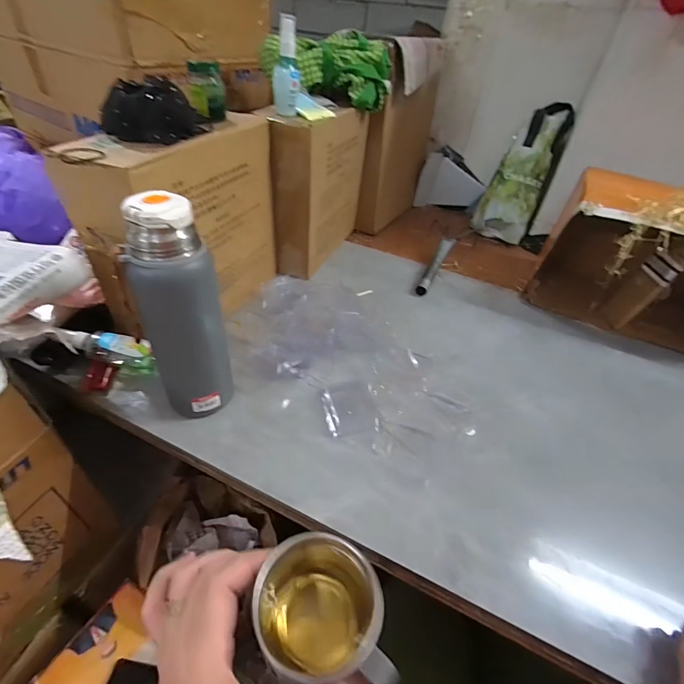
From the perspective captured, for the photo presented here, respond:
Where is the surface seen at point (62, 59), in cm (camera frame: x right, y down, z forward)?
(-53.0, -53.6, 69.7)

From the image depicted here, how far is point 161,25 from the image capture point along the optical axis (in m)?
0.592

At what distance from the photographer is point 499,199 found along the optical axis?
94.3cm

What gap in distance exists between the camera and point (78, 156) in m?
0.388

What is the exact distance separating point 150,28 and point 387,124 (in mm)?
455

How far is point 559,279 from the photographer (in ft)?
2.354

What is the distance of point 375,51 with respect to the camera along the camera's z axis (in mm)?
668

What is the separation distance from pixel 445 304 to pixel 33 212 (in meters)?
0.778

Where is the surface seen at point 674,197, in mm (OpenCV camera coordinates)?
(558, -243, 616)

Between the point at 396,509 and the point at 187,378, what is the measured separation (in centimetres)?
28.5

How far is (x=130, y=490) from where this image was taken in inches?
27.45

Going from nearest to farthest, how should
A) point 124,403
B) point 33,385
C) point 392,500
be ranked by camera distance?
point 392,500 < point 124,403 < point 33,385

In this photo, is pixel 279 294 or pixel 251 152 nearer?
pixel 251 152

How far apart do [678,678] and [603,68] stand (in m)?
1.063

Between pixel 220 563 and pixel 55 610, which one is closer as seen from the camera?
pixel 220 563

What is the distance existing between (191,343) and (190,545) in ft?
1.427

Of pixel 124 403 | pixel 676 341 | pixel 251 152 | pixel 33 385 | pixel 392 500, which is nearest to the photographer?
pixel 392 500

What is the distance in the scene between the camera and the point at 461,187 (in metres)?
1.109

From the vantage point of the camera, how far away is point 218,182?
503 mm

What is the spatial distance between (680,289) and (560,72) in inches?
24.53

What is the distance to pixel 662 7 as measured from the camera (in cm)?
68.5

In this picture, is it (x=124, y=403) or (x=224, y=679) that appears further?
(x=124, y=403)

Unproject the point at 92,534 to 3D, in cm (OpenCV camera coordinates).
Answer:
(-40.1, 30.9, 59.0)
